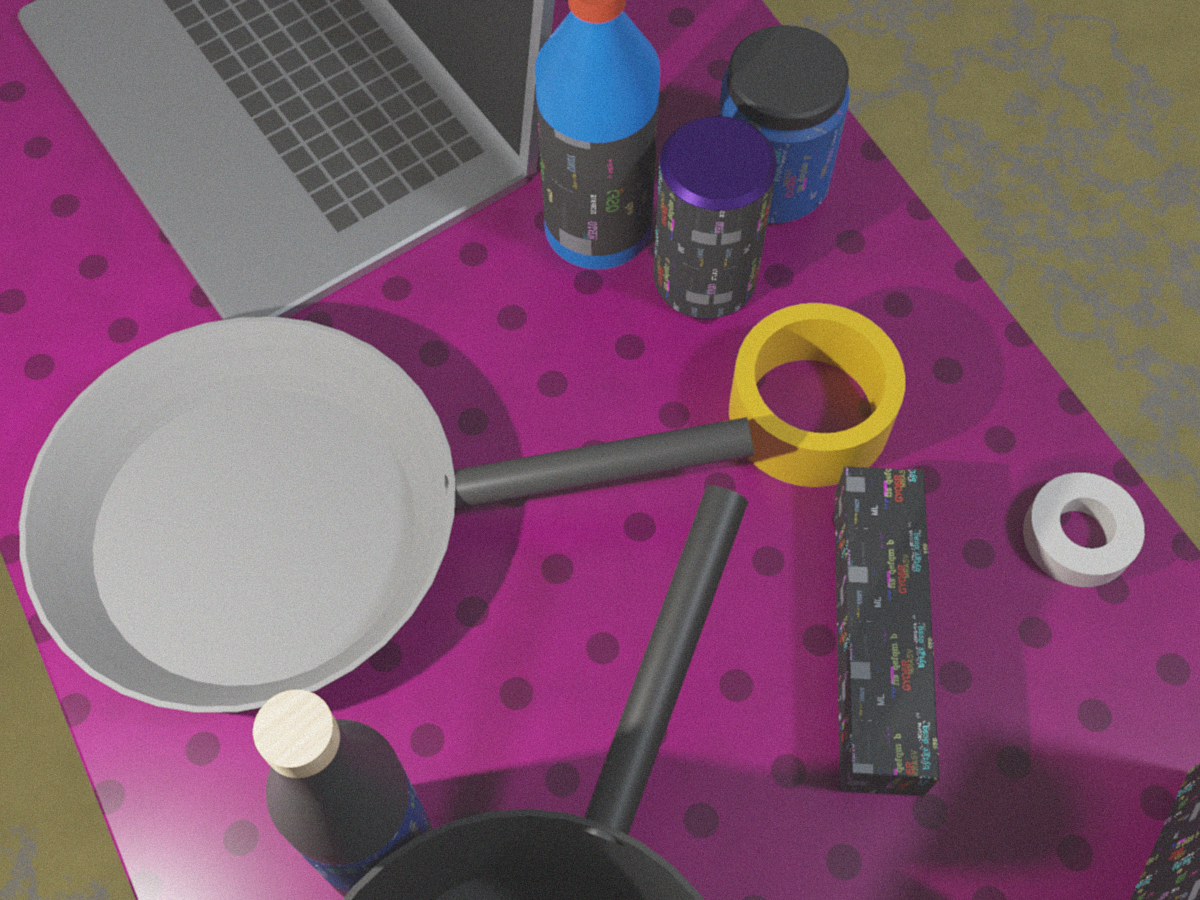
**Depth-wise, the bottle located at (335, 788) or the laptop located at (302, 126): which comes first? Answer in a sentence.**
Checking the bottle located at (335, 788) against the laptop located at (302, 126), the one with less depth is the bottle.

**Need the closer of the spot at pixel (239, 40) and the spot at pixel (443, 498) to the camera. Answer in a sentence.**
Of the spot at pixel (239, 40) and the spot at pixel (443, 498), the shallower in depth is the spot at pixel (443, 498).

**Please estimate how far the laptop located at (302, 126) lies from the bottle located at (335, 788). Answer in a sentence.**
The vector from the laptop located at (302, 126) to the bottle located at (335, 788) has a length of 20.4 in.

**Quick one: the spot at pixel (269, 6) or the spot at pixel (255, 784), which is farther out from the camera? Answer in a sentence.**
Between the spot at pixel (255, 784) and the spot at pixel (269, 6), the greater distance from the camera belongs to the spot at pixel (269, 6).

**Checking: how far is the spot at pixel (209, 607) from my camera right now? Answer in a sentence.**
Relative to the camera, the spot at pixel (209, 607) sits at a depth of 31.8 in.

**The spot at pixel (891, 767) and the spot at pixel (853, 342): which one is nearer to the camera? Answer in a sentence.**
Weighing the spot at pixel (891, 767) against the spot at pixel (853, 342) for camera distance, the nearer is the spot at pixel (891, 767).

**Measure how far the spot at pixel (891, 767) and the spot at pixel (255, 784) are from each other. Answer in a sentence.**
The spot at pixel (891, 767) and the spot at pixel (255, 784) are 13.2 in apart.

